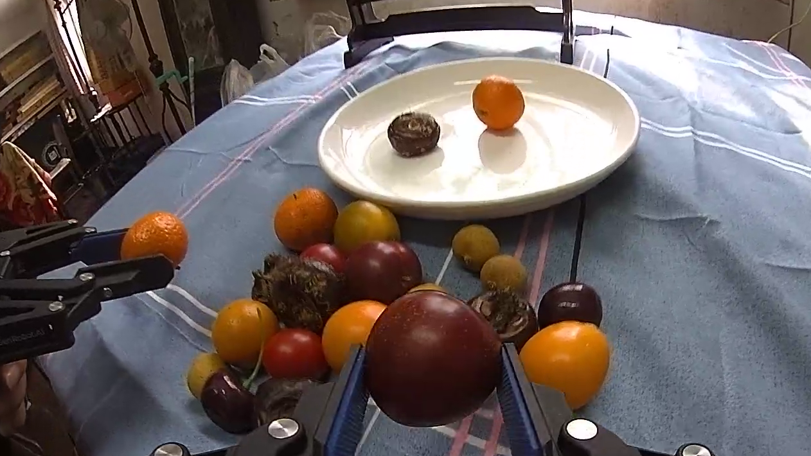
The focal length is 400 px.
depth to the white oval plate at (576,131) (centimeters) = 30
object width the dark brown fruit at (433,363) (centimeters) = 4
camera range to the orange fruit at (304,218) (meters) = 0.24
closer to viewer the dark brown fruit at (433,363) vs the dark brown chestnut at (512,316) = dark brown fruit
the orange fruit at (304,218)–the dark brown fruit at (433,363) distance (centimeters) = 17
